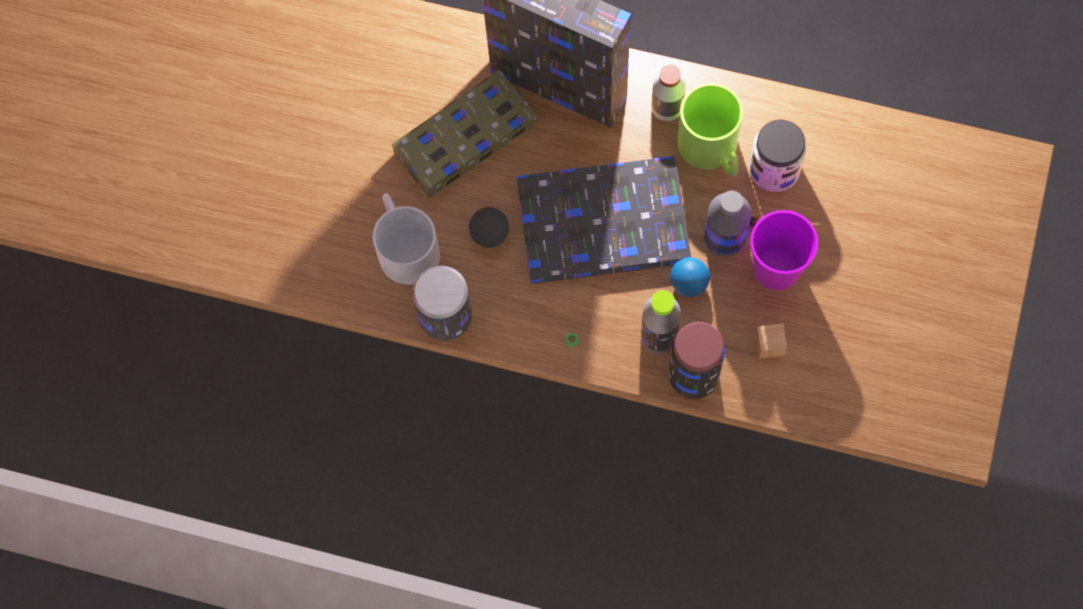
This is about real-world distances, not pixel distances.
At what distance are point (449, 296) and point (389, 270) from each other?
0.126m

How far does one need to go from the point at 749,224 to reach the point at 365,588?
27.84 inches

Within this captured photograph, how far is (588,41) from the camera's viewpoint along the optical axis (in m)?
2.537

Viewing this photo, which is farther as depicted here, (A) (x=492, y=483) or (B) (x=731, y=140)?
(A) (x=492, y=483)

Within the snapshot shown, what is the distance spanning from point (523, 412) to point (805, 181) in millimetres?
779

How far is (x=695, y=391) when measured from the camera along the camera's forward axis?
102.46 inches

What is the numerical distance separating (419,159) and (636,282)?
13.80 inches

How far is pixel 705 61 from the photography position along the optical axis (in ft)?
11.465

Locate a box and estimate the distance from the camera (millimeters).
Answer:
(563, 52), 2609 millimeters

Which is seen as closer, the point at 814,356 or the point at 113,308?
the point at 814,356

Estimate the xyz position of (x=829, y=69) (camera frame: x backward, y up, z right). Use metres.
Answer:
(-3.484, 0.421, 0.516)

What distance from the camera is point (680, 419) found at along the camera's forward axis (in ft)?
10.800

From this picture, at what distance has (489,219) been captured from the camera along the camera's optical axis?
2673 millimetres

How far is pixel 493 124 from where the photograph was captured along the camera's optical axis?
2.738 meters

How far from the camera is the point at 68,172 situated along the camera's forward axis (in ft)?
9.093

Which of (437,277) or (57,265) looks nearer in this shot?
(437,277)

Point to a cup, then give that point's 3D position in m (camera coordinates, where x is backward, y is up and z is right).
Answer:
(782, 248), at (-2.702, 0.078, 0.335)

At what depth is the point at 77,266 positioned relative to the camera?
340.3 centimetres

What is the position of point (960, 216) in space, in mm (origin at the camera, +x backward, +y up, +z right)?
(-2718, 122, 586)
